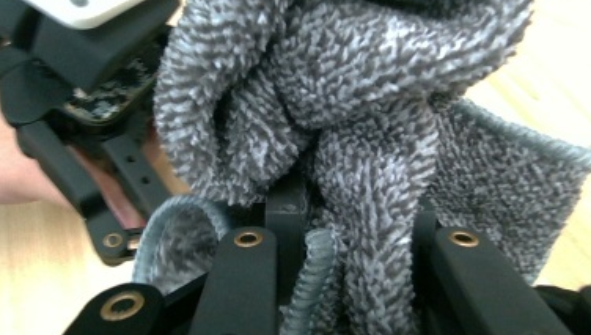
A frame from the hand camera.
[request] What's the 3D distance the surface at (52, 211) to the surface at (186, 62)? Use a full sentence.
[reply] Measured in 3D, the distance from the surface at (52, 211) to the surface at (186, 62) is 24.9 cm.
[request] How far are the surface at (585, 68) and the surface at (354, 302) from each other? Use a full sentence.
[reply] As the crow flies, the surface at (585, 68) to the surface at (354, 302) is 26.4 cm.
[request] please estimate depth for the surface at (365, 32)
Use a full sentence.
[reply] The distance between the camera and the surface at (365, 32) comes out to 6.4 cm.
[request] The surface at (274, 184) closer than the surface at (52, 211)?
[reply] Yep
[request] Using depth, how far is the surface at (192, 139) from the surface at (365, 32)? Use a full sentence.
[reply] The distance of the surface at (192, 139) from the surface at (365, 32) is about 4.1 cm.
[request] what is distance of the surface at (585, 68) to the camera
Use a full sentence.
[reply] The z-distance from the camera to the surface at (585, 68) is 23.0 cm.
